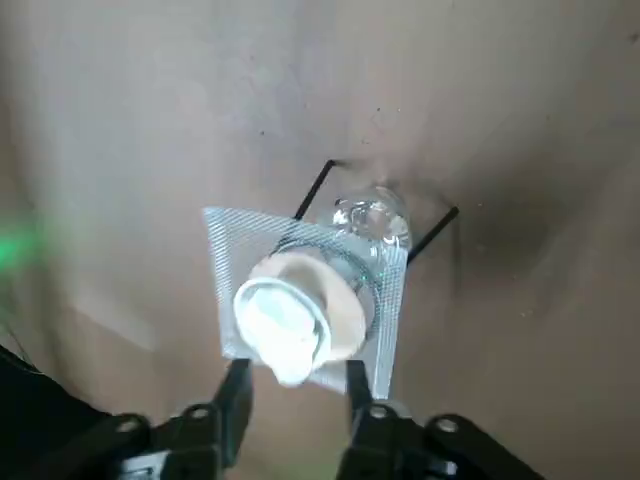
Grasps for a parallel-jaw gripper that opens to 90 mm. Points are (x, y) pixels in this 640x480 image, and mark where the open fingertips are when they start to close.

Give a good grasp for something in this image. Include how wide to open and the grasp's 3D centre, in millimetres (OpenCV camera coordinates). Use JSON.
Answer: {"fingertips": [[419, 212], [441, 247]], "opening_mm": 32, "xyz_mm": [81, -9, 288]}

